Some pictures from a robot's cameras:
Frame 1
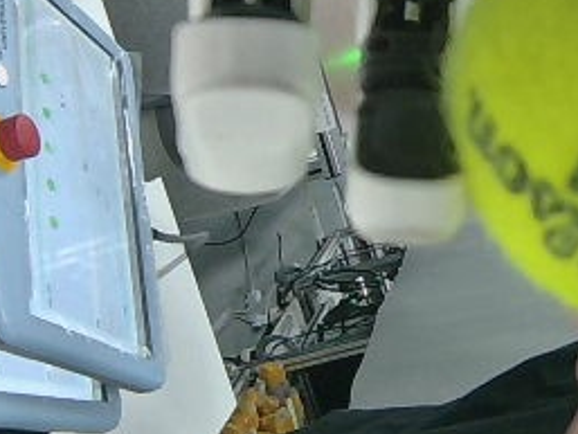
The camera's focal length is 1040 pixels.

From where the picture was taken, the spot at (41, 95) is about 739 mm away.
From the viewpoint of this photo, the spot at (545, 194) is 110 mm away.
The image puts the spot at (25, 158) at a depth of 668 mm.
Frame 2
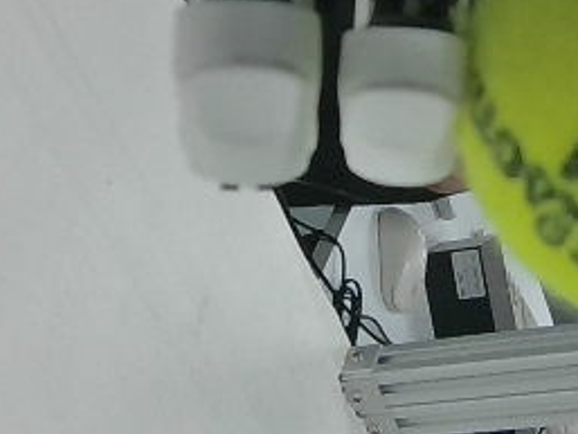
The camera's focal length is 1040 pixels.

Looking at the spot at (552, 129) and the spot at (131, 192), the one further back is the spot at (131, 192).
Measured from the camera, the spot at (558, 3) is 103 mm away.
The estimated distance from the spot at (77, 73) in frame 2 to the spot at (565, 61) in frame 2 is 441 mm.
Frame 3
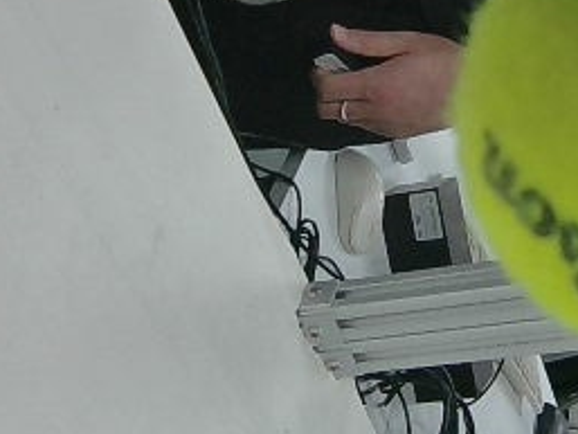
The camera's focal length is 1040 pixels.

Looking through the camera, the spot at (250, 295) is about 667 mm away.
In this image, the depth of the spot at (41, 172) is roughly 503 mm.
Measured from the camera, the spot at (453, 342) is 690 mm away.
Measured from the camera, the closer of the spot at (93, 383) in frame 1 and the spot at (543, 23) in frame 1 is the spot at (543, 23) in frame 1.
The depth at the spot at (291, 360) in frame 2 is 668 mm.
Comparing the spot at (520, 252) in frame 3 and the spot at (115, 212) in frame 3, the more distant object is the spot at (115, 212) in frame 3.
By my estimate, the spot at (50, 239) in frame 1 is 700 mm from the camera.
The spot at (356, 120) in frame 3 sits 865 mm from the camera.
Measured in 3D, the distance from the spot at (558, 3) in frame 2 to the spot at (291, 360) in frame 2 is 576 mm.
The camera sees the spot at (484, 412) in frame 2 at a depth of 693 mm.
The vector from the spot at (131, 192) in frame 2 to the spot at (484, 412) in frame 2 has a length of 293 mm.
